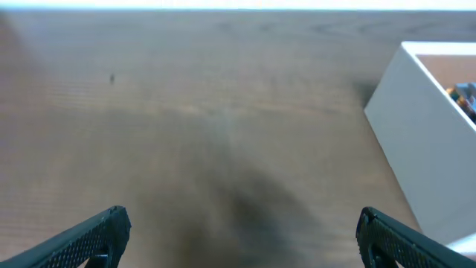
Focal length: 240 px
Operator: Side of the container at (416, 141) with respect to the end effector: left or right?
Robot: right
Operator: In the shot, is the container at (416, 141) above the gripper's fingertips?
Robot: yes
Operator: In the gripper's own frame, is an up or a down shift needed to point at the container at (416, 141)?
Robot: down
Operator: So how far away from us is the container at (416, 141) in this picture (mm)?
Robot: about 234 mm
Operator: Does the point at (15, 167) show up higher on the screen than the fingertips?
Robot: yes
